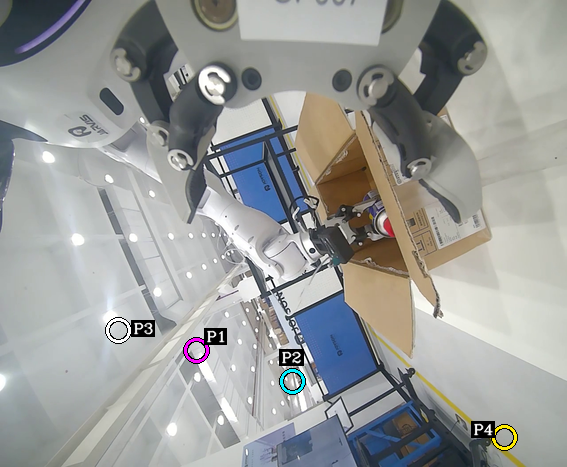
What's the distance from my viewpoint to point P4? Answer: approximately 4.2 ft
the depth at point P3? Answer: approximately 12.5 ft
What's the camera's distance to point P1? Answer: approximately 15.1 ft
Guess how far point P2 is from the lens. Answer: approximately 16.9 ft
